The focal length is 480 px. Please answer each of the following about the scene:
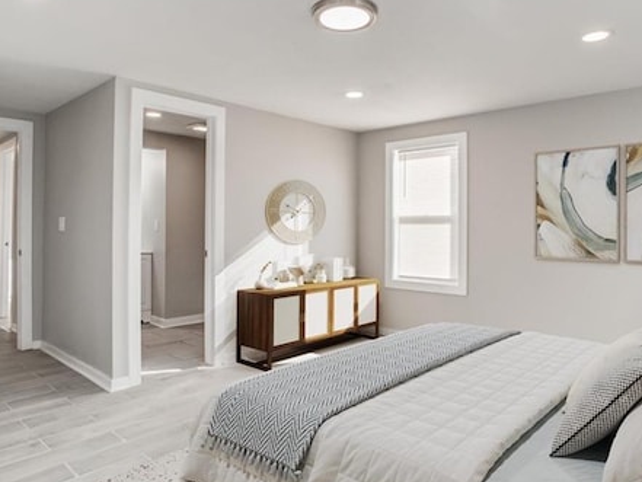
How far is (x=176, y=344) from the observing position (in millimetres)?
5134

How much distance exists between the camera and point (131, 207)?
3.76 metres

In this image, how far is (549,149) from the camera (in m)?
4.20

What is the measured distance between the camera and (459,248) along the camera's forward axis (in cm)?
483

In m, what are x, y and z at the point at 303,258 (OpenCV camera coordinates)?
(-0.18, 0.18, 5.11)

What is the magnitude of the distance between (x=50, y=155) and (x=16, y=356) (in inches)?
77.5

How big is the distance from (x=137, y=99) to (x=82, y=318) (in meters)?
1.93

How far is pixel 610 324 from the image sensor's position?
3.93m

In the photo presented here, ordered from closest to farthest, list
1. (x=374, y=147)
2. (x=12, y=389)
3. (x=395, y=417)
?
(x=395, y=417)
(x=12, y=389)
(x=374, y=147)

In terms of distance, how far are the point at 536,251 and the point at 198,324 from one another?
4.12 meters

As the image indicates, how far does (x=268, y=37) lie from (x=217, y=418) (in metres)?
2.12

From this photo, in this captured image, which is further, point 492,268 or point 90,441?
point 492,268

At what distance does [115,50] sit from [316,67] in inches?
52.4

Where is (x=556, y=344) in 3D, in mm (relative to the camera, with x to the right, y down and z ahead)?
(1305, 569, 2648)

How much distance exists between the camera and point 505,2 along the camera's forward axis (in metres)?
2.35

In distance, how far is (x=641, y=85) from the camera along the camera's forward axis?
366cm

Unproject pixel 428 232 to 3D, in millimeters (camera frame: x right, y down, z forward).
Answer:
(1166, -98, 5147)

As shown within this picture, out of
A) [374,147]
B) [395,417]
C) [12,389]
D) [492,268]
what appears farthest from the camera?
[374,147]

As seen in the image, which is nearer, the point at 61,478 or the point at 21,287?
the point at 61,478

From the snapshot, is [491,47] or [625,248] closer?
[491,47]

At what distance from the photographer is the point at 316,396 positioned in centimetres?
182

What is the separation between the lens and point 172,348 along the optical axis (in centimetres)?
495

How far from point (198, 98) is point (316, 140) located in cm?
149
